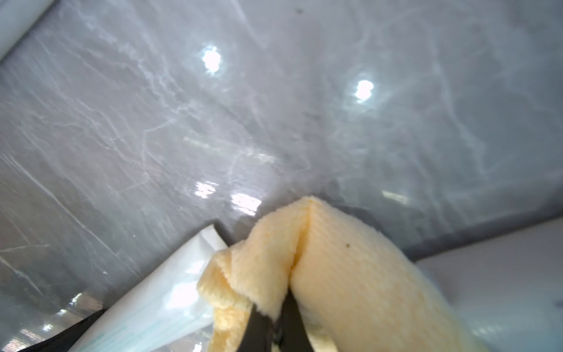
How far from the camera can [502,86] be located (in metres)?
0.061

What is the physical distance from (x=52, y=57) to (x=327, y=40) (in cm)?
12.6

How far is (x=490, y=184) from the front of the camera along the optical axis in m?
0.070

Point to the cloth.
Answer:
(335,275)

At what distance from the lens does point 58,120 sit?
0.104m

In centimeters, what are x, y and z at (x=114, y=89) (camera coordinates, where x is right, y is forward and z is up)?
(-7.5, 9.1, 3.6)

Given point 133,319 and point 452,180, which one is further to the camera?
point 133,319

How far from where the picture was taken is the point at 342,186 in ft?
0.268

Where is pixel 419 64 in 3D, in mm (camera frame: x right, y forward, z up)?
(47, 64, 33)

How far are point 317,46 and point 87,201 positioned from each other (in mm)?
147

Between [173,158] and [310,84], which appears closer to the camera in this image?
[310,84]

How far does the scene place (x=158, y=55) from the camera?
82 millimetres

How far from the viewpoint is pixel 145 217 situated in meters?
0.111

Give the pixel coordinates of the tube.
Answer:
[170, 292]

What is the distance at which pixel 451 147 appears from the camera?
6.9 centimetres

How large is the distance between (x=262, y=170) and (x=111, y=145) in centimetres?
8.1

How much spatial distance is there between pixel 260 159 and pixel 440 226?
0.252ft

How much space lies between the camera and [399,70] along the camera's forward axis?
0.066m

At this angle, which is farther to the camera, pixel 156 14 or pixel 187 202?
pixel 187 202
